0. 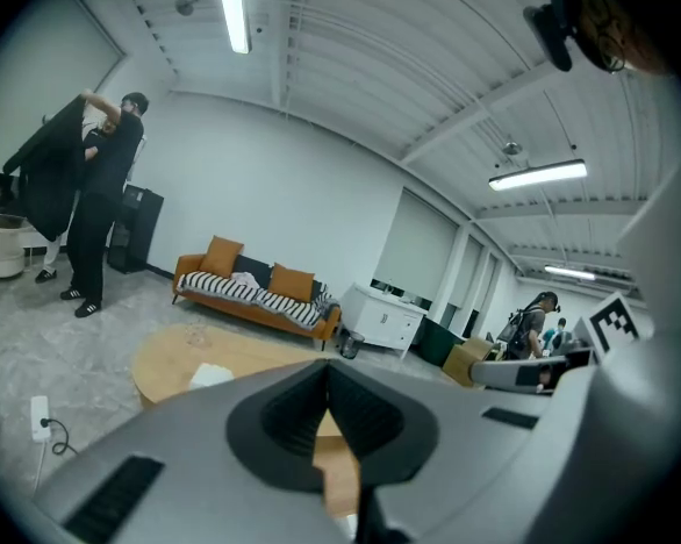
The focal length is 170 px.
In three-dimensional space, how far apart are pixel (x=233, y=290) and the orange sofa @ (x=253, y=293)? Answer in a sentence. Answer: I get 0.22 meters.
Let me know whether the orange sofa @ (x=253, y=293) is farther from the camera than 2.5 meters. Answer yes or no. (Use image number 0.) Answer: no
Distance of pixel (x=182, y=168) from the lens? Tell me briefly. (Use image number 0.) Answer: About 1.60 meters.
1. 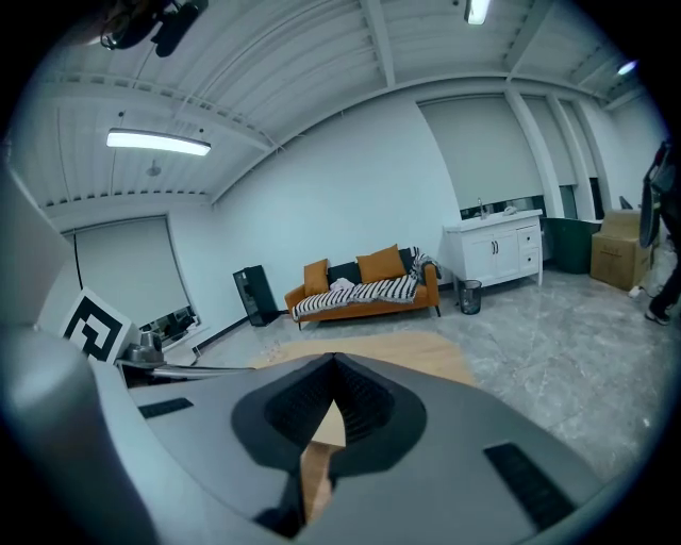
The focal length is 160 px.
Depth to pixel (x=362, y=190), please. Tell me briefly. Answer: Roughly 1.89 meters.
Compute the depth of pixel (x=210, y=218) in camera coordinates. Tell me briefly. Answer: Maybe 2.77 meters.
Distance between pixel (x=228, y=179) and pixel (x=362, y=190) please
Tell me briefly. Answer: Close to 2.53 meters.
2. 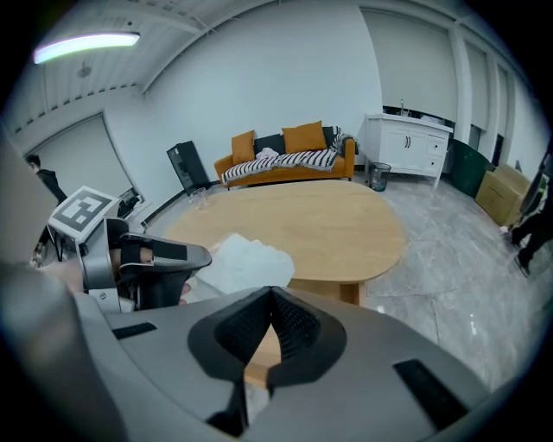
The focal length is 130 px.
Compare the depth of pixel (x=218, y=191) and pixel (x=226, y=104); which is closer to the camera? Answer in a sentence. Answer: The closer one is pixel (x=226, y=104).
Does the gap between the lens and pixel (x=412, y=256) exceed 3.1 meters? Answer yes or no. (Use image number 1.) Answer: no
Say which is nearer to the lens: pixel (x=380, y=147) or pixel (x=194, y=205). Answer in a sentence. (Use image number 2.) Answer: That would be pixel (x=194, y=205).
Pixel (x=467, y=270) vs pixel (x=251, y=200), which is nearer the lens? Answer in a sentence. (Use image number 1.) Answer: It's pixel (x=467, y=270).
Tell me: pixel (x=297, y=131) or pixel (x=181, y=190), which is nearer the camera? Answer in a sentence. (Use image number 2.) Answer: The closer one is pixel (x=297, y=131).
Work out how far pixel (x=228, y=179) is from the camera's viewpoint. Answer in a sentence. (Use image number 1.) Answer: Pixel (x=228, y=179) sits about 2.43 meters away.
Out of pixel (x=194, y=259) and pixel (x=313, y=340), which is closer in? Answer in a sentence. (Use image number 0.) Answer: Pixel (x=194, y=259) is closer to the camera.
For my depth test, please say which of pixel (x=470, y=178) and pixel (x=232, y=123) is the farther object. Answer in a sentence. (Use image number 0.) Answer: My answer is pixel (x=470, y=178).
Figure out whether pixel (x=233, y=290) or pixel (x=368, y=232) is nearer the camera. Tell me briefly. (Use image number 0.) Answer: Should be pixel (x=233, y=290).
